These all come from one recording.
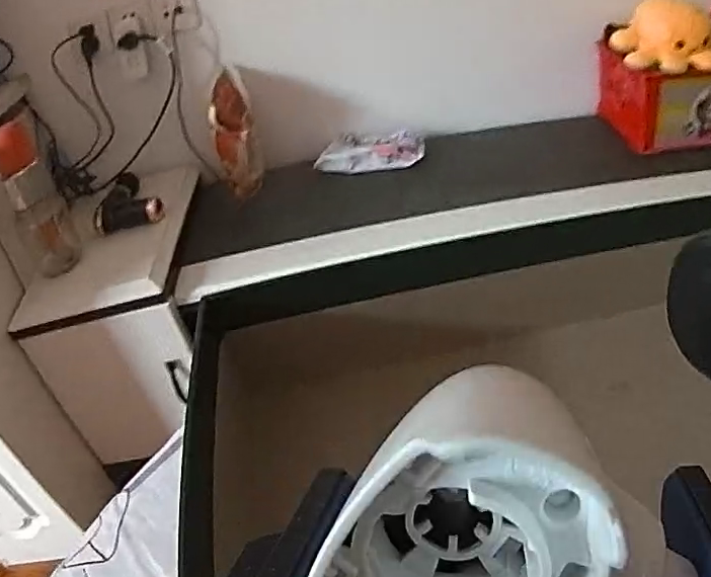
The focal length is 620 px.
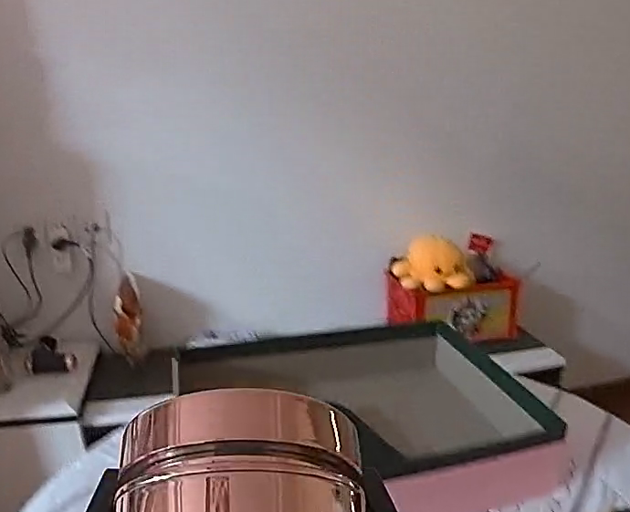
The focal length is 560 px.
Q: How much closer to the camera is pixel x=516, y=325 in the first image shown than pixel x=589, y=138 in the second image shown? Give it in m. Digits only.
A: 1.380
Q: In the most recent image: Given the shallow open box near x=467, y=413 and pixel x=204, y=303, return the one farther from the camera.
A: pixel x=204, y=303
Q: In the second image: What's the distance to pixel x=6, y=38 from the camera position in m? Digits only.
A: 1.201
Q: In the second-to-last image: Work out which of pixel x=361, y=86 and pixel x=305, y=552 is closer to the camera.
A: pixel x=305, y=552
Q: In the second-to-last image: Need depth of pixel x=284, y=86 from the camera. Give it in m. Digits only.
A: 1.099
